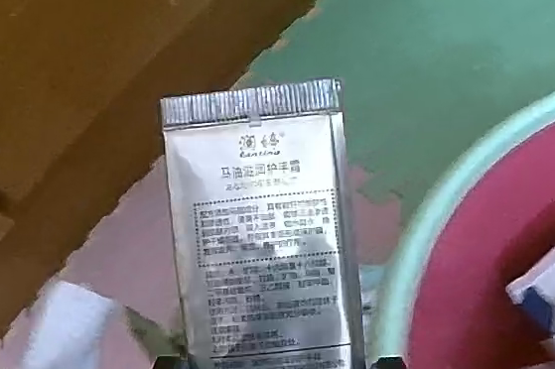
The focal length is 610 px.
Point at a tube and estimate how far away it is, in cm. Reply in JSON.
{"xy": [258, 167], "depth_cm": 11.0}
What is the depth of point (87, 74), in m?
0.55
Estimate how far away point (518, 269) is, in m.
0.30
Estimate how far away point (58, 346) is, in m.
0.23
